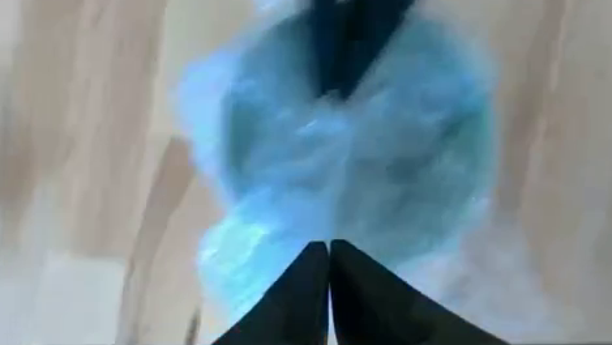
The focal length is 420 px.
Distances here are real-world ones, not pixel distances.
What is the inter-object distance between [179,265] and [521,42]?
0.235 meters

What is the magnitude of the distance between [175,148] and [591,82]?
24.5cm

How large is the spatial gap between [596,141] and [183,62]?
0.804ft

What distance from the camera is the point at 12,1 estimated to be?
0.224 metres

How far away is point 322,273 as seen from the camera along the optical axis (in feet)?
0.281

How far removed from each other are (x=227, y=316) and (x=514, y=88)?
0.696 feet

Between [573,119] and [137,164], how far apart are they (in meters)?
0.253

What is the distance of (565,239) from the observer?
25.7cm

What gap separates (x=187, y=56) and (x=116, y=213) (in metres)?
0.095

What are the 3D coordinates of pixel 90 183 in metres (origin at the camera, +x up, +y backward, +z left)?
(-0.006, -0.230, 0.119)

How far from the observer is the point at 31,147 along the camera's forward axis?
0.740ft

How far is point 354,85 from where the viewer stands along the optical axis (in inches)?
5.56

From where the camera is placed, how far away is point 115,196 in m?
0.231

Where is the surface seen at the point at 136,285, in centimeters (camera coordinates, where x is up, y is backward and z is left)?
(-6.4, -23.4, 9.6)

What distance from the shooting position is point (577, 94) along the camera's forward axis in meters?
0.256

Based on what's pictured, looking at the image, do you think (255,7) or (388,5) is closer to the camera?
(388,5)

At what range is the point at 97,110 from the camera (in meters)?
0.229

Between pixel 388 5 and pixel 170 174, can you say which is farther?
pixel 170 174

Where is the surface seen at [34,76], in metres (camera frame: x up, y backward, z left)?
(0.052, -0.225, 0.147)

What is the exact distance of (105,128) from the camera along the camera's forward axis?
0.229m

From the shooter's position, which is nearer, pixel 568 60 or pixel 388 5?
pixel 388 5
